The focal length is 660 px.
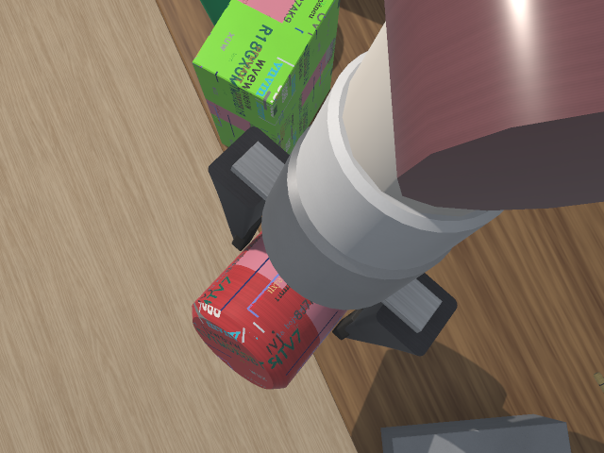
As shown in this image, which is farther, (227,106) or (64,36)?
(64,36)

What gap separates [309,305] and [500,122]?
0.265 m

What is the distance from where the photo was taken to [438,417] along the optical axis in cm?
56.2

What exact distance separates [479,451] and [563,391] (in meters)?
0.124

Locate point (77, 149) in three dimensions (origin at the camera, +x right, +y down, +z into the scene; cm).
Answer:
(-49.4, -17.0, 146.2)

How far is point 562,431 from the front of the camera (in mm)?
491

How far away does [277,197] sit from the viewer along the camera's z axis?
0.281 m

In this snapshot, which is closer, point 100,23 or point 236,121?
point 236,121

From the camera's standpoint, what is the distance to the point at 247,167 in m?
0.325

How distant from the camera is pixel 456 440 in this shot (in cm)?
49.0

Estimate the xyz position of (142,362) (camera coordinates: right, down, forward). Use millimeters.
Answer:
(-332, 283, 1374)

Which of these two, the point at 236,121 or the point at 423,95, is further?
the point at 236,121

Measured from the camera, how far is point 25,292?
55.18 inches

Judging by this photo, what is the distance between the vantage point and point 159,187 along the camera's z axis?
4.744 feet

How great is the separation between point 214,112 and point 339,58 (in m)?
0.160

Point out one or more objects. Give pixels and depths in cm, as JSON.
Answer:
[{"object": "box", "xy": [268, 67], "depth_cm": 43.9}]

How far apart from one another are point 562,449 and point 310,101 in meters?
0.333

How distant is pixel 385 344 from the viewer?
35.2cm
